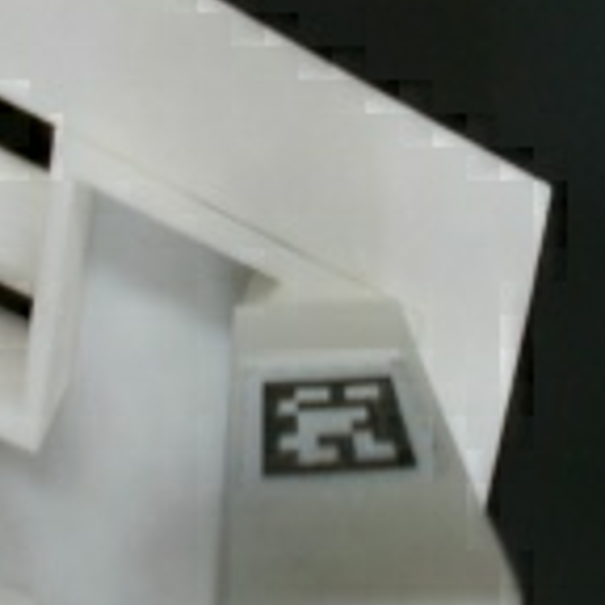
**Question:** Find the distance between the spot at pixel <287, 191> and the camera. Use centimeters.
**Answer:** 12.3 centimeters

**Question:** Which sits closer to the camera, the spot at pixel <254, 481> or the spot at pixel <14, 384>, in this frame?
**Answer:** the spot at pixel <254, 481>

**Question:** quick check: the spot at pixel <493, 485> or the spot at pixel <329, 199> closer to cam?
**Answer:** the spot at pixel <329, 199>

